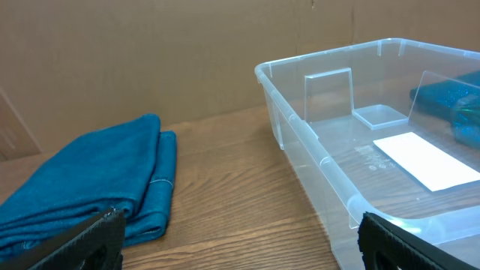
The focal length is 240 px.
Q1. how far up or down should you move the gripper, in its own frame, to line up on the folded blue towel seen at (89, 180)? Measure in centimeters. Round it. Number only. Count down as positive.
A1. 14

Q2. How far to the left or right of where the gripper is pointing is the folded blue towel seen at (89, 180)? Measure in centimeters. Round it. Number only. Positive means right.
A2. -22

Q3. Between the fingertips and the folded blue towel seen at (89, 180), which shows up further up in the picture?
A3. the folded blue towel seen at (89, 180)

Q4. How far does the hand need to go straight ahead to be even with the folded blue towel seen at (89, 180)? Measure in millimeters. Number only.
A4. 221

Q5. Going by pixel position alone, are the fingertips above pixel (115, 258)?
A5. yes

